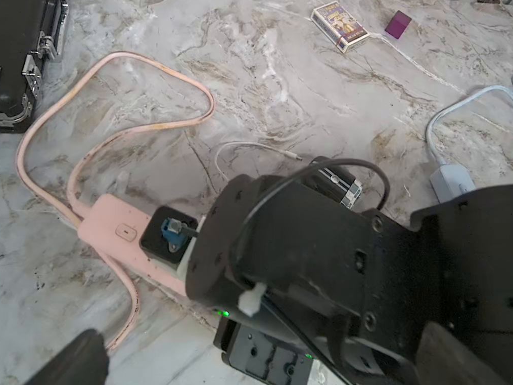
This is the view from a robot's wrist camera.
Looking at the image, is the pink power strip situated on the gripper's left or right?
Left

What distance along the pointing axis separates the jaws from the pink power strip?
4.9 in

